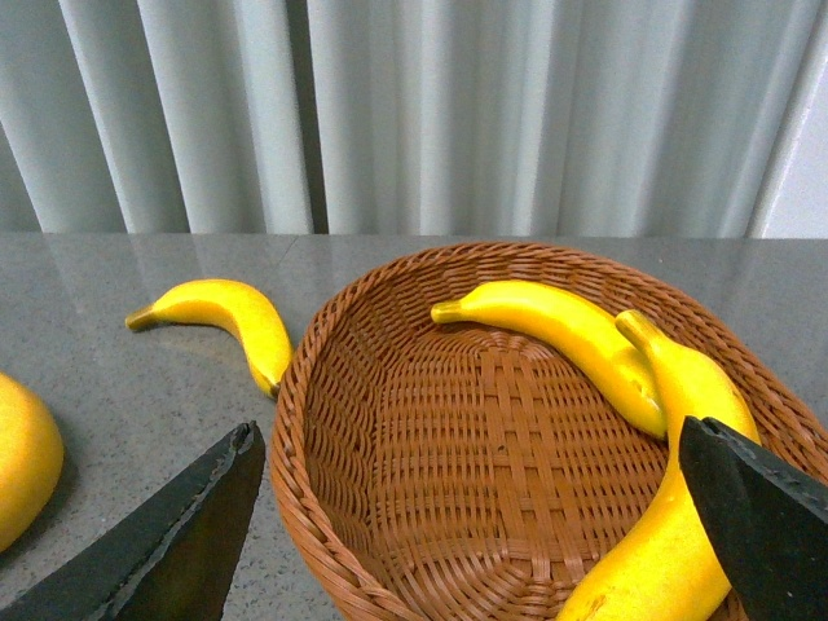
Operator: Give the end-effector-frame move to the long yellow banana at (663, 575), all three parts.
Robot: Right: 8.1 centimetres, down: 10.2 centimetres, forward: 3.6 centimetres.
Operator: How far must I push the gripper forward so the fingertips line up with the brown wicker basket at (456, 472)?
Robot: 12.5 centimetres.
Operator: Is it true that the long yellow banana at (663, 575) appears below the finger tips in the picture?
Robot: Yes.
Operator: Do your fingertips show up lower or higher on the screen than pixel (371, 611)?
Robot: Higher.
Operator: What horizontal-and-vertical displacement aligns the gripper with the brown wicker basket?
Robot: Right: 1.4 centimetres, down: 14.5 centimetres.
